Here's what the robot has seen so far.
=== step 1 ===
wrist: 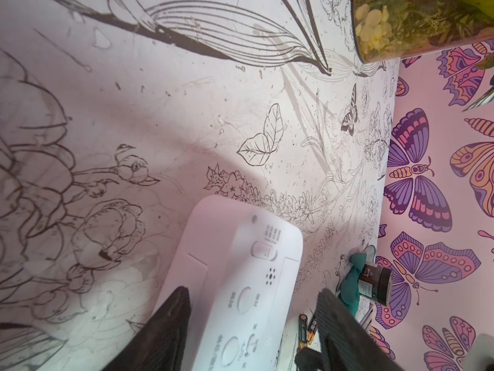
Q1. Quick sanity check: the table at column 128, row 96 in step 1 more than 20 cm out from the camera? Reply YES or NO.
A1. NO

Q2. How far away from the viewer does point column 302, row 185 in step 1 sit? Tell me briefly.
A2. Estimated at 23.6 cm.

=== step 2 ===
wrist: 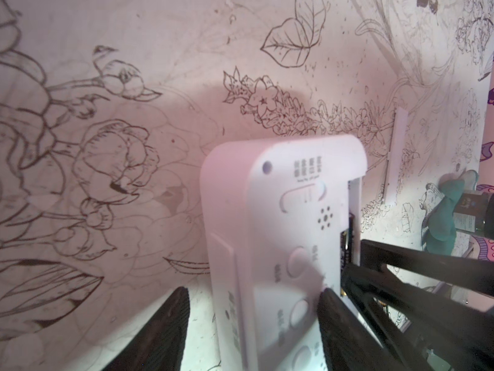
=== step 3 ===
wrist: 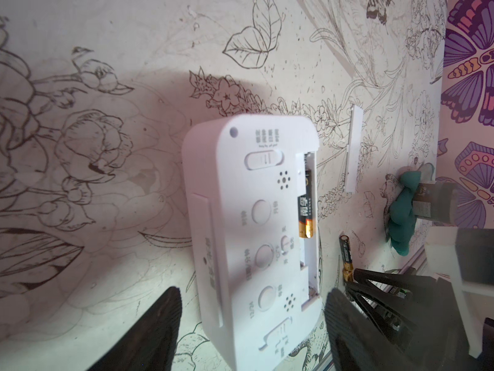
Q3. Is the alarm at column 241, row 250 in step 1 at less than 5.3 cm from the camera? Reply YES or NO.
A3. NO

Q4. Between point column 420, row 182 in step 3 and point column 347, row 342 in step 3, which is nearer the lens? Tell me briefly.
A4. Should be point column 347, row 342 in step 3.

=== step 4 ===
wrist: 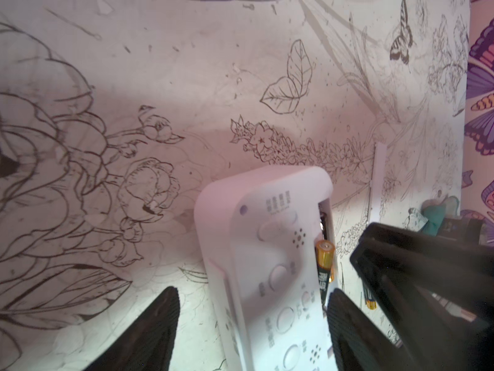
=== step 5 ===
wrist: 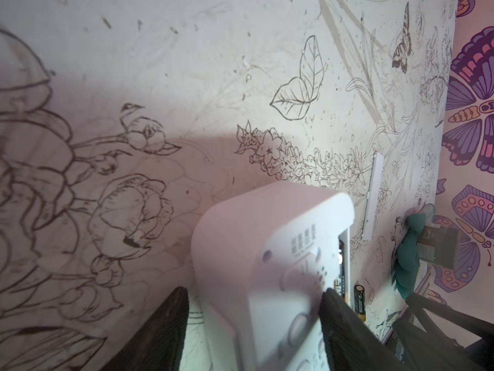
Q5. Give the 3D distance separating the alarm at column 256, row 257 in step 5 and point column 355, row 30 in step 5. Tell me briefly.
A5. I'd say 21.0 cm.

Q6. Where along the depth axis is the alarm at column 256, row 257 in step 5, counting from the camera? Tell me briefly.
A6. I'd say 6.7 cm.

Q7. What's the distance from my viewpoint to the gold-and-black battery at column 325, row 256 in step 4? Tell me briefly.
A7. It's roughly 11.9 cm from the lens.

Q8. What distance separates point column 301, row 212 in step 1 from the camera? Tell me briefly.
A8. Roughly 24.1 cm from the viewpoint.

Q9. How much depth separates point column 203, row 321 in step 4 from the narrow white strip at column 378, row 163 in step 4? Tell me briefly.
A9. 10.9 cm, approximately.

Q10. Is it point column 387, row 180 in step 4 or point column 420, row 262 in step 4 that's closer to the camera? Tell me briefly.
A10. Point column 420, row 262 in step 4 is closer.

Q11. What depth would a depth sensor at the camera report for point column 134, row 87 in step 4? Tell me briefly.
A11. The camera is 10.6 cm from point column 134, row 87 in step 4.

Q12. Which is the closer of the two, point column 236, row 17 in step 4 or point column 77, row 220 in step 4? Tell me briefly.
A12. Going with point column 77, row 220 in step 4.

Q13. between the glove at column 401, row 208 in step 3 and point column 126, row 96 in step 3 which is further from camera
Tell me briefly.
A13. I'd go with the glove at column 401, row 208 in step 3.

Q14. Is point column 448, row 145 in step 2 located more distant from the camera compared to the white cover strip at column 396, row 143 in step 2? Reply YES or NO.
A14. YES

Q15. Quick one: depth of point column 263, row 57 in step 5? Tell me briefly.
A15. Roughly 11.9 cm.

